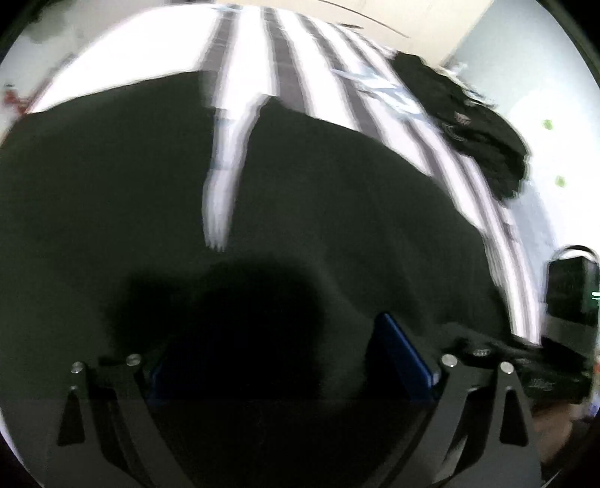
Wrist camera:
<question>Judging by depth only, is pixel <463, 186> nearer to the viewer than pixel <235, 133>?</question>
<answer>No.</answer>
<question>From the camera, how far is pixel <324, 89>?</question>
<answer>Around 25.3 centimetres.</answer>
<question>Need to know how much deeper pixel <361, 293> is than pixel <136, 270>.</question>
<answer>Around 3.0 centimetres.</answer>
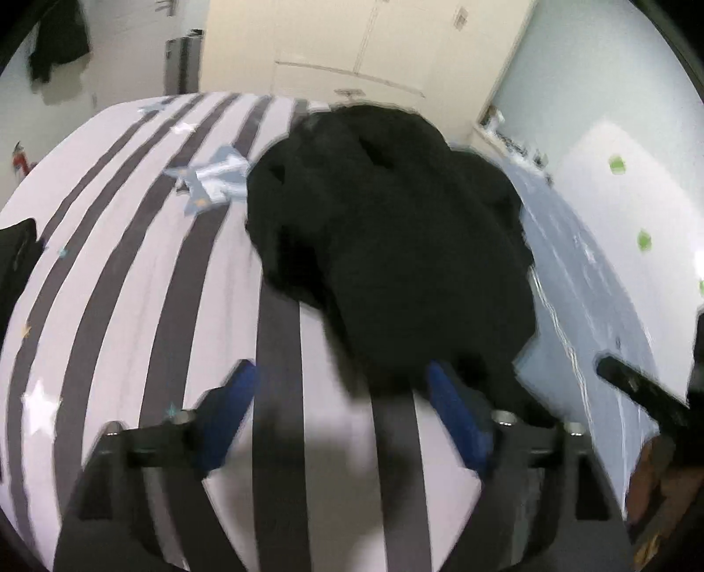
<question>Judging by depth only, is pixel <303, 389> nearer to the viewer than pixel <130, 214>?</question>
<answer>Yes.</answer>
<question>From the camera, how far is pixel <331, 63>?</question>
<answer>Around 99.5 centimetres.</answer>
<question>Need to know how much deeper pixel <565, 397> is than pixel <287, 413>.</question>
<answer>Around 7.4 centimetres.</answer>
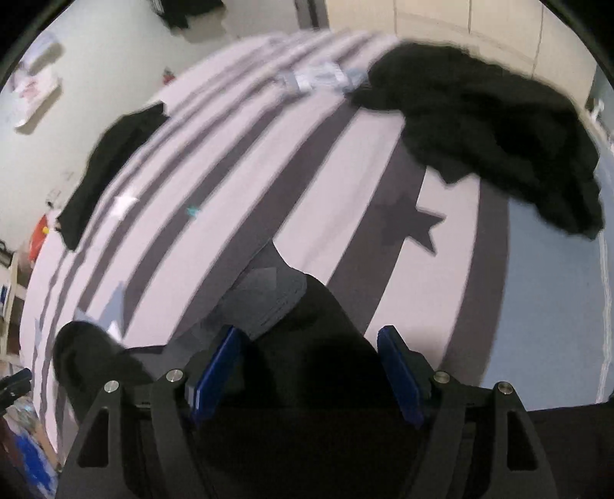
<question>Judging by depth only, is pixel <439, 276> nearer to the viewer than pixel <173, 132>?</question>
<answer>Yes.</answer>
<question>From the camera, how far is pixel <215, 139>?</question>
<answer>Around 28.5 centimetres.</answer>
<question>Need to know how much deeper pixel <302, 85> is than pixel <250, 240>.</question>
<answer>Around 11.5 centimetres.</answer>
